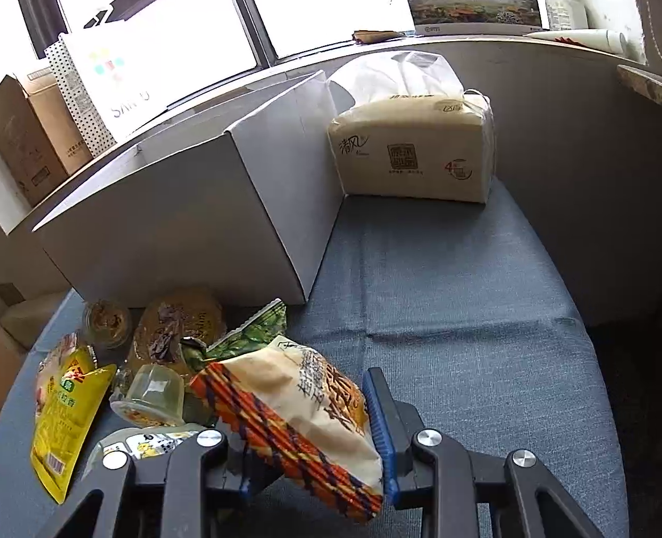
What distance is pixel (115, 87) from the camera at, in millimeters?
660 millimeters
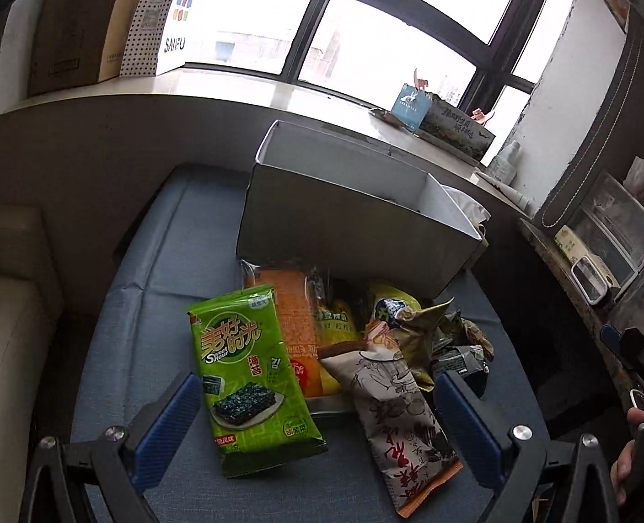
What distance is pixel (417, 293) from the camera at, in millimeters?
383 millimeters
